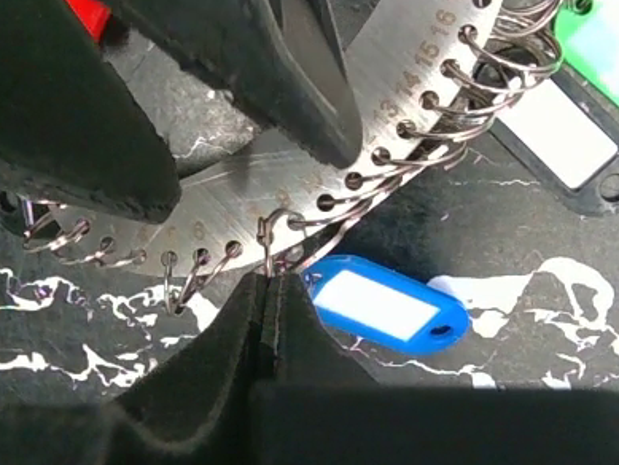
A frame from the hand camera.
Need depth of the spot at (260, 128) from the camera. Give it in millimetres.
175 millimetres

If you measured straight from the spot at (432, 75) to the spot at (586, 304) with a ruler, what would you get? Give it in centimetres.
7.3 centimetres

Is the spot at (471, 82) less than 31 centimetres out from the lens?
Yes

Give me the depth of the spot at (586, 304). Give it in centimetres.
17.5 centimetres

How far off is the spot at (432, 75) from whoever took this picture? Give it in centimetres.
14.8 centimetres

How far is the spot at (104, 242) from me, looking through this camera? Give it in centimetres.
16.9 centimetres

